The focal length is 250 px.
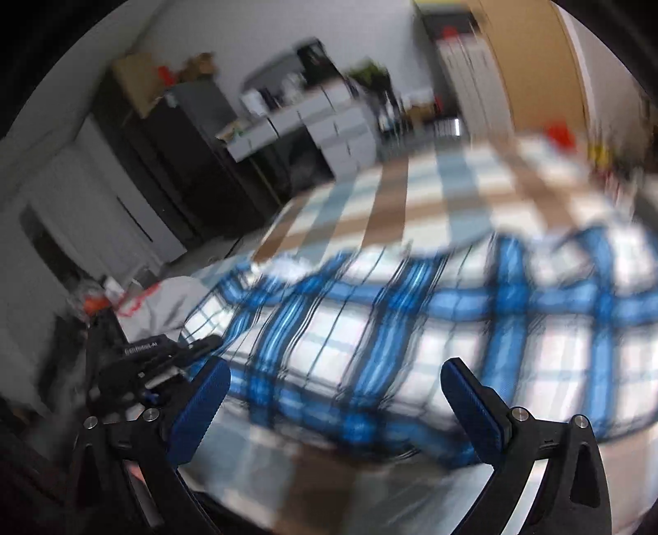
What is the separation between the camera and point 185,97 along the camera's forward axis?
108.9cm

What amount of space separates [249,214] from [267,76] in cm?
100.7

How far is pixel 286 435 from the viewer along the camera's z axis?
0.188 metres

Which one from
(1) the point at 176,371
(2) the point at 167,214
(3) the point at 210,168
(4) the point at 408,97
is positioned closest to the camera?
(1) the point at 176,371

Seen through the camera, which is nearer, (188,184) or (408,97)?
(408,97)

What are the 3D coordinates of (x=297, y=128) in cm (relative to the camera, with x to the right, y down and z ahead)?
(-22.6, -94.1, 131.8)

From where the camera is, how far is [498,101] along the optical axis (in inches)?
32.08

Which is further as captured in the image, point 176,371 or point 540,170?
point 540,170

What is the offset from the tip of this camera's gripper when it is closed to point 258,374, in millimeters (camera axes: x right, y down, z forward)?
(-54, 26, 35)

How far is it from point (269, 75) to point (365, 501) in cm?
192.3

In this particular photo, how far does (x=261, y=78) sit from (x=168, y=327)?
1711 millimetres

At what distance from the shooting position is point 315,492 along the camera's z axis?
0.471ft

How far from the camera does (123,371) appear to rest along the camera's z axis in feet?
0.438

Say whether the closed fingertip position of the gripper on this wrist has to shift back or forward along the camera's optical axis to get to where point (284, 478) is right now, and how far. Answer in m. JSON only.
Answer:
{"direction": "forward", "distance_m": 0.031}

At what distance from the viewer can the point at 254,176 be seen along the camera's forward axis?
159.5 cm

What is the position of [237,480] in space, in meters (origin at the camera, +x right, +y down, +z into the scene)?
(-0.089, 0.178, 0.169)

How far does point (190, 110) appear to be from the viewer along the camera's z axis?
1.140 meters

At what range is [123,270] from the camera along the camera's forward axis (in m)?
1.881

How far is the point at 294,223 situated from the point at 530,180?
41.6 centimetres

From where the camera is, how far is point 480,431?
0.216ft

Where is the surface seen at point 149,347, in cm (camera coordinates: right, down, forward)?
(-14.1, 4.8, 15.3)

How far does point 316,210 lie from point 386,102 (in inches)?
41.71

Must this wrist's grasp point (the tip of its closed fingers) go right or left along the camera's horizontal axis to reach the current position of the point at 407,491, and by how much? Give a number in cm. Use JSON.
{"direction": "right", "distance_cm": 4.6}

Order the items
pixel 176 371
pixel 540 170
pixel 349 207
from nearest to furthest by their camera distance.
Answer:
pixel 176 371 < pixel 540 170 < pixel 349 207

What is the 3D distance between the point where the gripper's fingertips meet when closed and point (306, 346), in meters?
0.039

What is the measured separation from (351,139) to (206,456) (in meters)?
1.432

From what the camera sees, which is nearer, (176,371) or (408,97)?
(176,371)
